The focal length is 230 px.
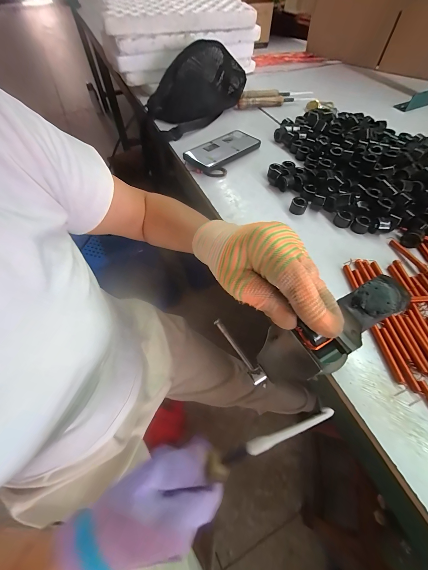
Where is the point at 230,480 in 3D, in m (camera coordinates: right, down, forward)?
(0.054, 0.652, 0.772)

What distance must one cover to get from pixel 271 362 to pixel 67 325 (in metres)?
0.187

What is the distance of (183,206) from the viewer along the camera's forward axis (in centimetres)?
32.8

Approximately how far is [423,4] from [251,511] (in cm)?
153.7

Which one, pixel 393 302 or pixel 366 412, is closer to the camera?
pixel 393 302

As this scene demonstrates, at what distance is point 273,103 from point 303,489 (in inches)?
45.09

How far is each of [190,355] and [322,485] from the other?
62.4 centimetres

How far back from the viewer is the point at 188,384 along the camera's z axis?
0.536 m

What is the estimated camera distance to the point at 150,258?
0.880 meters

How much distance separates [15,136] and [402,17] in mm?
1088

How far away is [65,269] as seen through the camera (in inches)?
8.52

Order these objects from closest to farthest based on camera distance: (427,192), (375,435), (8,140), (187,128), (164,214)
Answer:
1. (8,140)
2. (375,435)
3. (164,214)
4. (427,192)
5. (187,128)

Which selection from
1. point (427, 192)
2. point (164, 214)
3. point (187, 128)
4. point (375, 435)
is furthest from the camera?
point (187, 128)

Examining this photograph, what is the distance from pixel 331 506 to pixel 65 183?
38.94 inches

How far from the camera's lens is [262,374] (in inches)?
8.25

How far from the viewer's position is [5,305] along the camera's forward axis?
0.569ft

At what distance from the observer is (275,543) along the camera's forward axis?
2.263 feet

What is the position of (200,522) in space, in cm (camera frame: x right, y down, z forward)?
(-1.1, 18.3, 17.9)

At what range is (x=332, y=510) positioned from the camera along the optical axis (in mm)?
667

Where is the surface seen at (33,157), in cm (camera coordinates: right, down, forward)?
(-14.5, -10.2, 18.7)

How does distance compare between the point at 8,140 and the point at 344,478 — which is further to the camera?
the point at 344,478

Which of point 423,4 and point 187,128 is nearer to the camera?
point 187,128

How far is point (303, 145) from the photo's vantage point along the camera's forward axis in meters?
0.492
